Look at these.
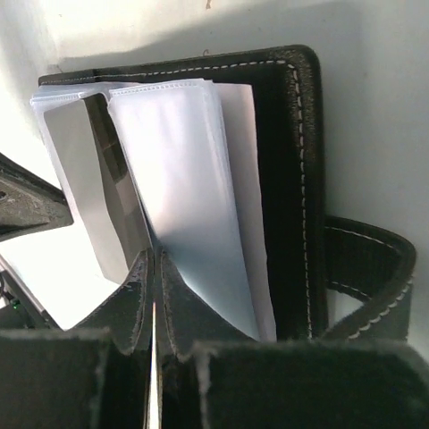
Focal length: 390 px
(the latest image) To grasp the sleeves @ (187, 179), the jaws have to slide right.
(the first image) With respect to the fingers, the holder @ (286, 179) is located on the right.
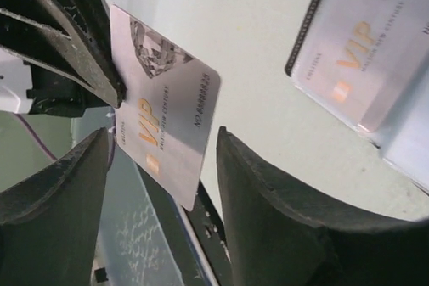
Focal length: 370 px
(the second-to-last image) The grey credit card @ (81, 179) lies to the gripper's left.
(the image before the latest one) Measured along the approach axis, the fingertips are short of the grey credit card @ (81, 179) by 1.3 in.
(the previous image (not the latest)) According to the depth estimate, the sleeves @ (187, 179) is 4.6 in from the camera.
